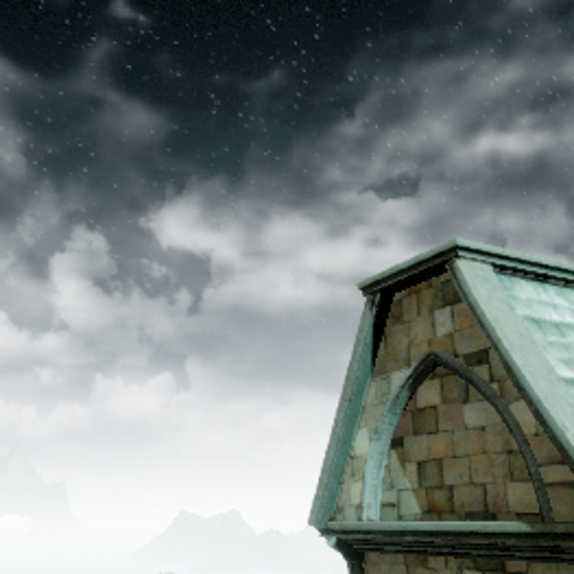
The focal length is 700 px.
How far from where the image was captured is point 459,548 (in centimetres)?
1140

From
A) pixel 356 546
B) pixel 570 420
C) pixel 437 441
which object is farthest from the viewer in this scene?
pixel 356 546

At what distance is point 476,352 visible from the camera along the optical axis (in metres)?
11.6

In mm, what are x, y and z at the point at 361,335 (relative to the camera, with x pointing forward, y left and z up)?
(13423, -1317, -1006)

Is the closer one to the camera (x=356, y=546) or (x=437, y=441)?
(x=437, y=441)

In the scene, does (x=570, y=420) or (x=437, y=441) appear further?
(x=437, y=441)

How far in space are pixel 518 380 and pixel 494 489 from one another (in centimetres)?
201

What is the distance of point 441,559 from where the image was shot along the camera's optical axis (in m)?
11.9

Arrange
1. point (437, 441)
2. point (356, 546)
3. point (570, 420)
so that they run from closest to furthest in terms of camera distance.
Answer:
point (570, 420)
point (437, 441)
point (356, 546)

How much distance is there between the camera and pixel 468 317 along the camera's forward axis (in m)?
11.9

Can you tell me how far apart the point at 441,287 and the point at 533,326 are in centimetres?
161

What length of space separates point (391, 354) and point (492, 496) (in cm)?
312

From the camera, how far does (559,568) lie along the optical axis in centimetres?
1014

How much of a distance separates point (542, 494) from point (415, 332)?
3.64 meters

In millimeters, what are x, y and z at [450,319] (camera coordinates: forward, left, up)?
(12162, -2659, -649)

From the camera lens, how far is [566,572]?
10047mm

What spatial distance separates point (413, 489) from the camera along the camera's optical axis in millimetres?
12606

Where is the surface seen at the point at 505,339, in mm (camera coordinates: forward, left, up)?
(10716, -3121, -859)

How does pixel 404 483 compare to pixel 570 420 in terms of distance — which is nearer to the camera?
pixel 570 420

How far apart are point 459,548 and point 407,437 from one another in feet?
7.29

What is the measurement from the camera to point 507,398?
1095cm

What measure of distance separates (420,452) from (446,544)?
5.57 feet

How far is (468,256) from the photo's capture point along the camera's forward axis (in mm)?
11762
